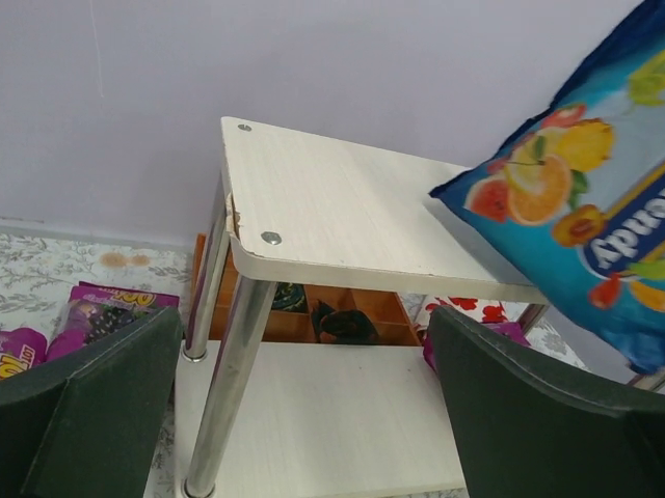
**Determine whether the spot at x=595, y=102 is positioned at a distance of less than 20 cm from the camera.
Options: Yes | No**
No

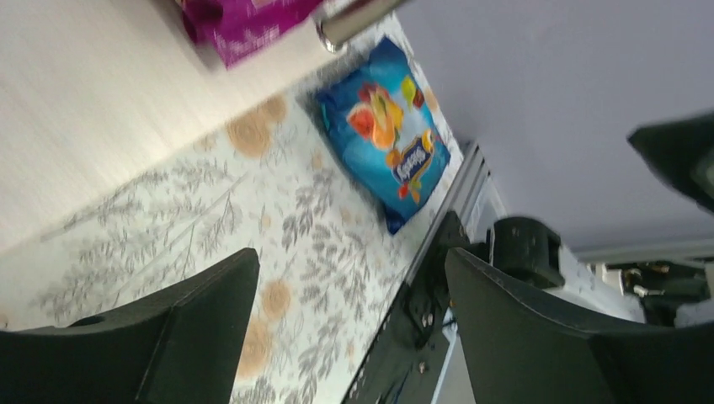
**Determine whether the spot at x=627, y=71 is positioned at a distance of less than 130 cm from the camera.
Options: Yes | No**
Yes

